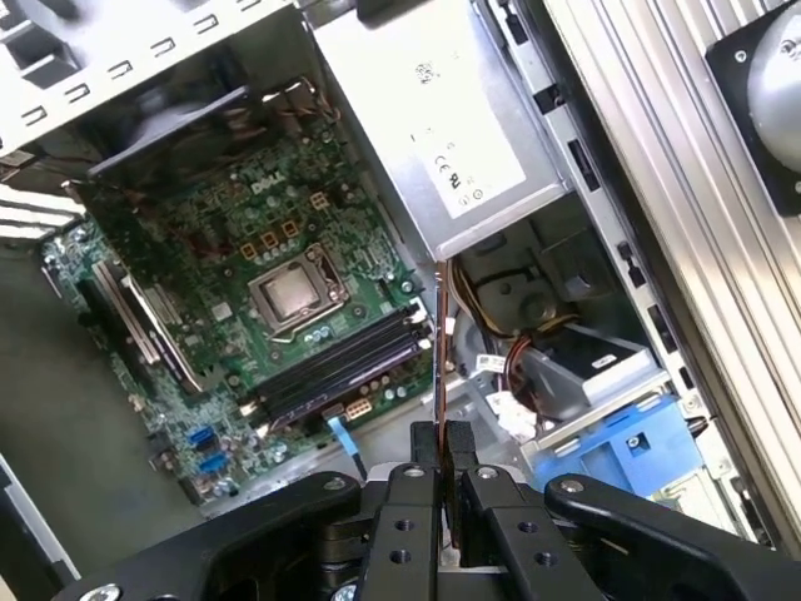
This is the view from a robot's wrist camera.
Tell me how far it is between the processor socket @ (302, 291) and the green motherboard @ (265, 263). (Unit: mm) About 36 millimeters.
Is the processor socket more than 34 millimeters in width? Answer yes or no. Yes.
